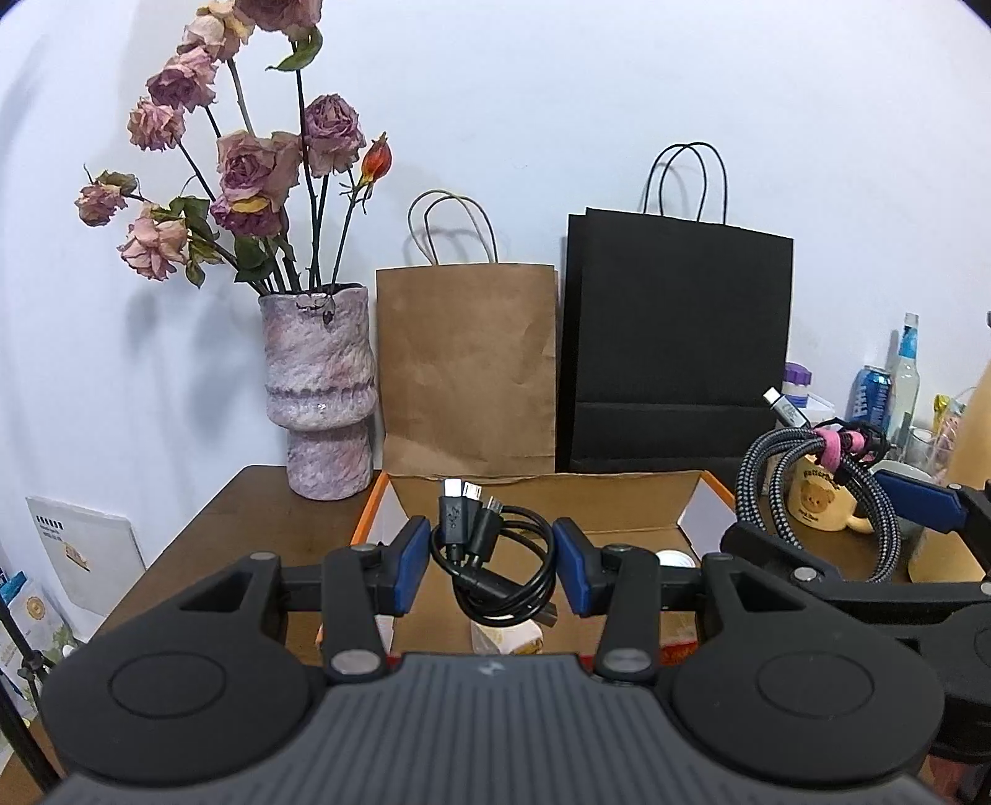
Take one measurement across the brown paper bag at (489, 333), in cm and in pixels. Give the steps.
True span: about 20.6 cm
Edges: (378, 332), (554, 334)
Span in pixels = sqrt((554 - 378)^2 + (334 - 332)^2) = 176 px
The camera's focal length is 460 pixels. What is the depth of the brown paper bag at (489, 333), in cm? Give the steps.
Depth = focal length * true span / span in pixels = 460 * 20.6 / 176 = 53.8 cm
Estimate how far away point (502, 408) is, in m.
0.519
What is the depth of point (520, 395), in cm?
51.7
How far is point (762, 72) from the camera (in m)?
0.438
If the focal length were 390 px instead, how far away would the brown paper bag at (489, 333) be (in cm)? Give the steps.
Depth = focal length * true span / span in pixels = 390 * 20.6 / 176 = 45.6 cm
